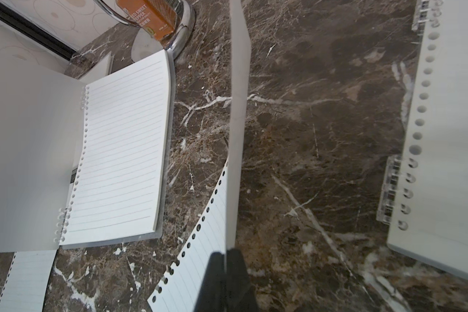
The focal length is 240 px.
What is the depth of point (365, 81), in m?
0.208
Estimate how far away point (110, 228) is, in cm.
31.9
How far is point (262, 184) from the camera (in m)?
0.226
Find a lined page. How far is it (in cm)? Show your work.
Pixel: (116, 188)
Edges: (107, 240), (136, 62)
Size in pixels = sqrt((136 - 107)^2 + (240 - 62)^2) = 180 px
Real size ≈ 25.9 cm
Distance from the camera = focal length * real size / size in pixels = 240 * 25.9 / 180 = 34.5 cm
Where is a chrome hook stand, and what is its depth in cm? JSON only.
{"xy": [172, 50], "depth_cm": 39.4}
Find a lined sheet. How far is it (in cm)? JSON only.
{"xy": [172, 303], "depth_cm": 23.1}
